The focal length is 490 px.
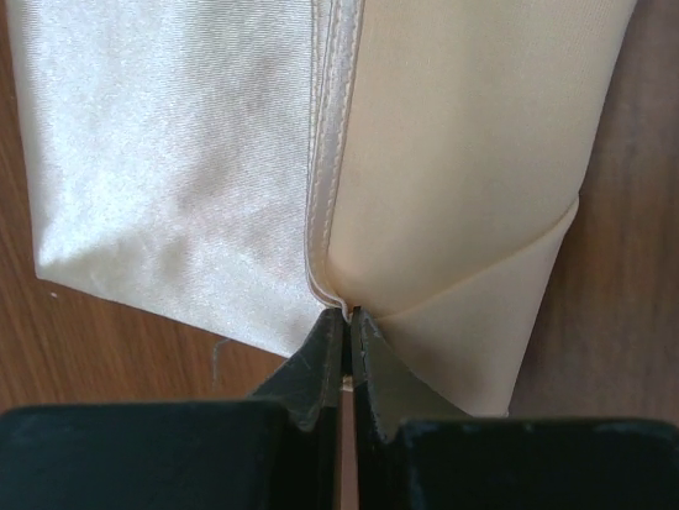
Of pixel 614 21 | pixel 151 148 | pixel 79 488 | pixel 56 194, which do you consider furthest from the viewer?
pixel 56 194

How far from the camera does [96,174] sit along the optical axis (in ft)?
0.56

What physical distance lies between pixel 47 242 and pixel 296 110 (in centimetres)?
11.8

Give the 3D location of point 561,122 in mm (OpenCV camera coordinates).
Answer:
(54, -32, 117)

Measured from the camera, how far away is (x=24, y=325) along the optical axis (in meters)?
0.22

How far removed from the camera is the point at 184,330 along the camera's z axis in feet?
0.62

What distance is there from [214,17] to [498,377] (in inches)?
5.24

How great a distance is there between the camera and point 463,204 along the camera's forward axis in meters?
0.13

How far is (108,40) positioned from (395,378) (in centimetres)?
13.8

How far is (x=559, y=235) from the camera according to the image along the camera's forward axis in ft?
0.41

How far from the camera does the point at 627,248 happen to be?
0.12 m

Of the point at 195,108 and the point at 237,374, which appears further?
the point at 237,374

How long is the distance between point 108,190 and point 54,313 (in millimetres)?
76

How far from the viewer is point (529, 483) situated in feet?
0.10

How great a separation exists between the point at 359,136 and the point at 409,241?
0.105 ft

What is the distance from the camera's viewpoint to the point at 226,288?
0.17m

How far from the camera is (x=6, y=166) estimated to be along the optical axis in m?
0.19

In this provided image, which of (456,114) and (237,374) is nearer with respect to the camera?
(456,114)

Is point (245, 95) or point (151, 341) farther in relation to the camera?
point (151, 341)

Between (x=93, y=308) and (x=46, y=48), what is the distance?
0.10 metres

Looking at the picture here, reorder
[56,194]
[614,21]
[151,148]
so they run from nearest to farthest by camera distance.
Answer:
[614,21], [151,148], [56,194]

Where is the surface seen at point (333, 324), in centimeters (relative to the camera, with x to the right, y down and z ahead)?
(-0.1, 1.8, 12.8)

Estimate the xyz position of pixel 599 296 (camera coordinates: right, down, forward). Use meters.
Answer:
(0.071, 0.011, 0.129)
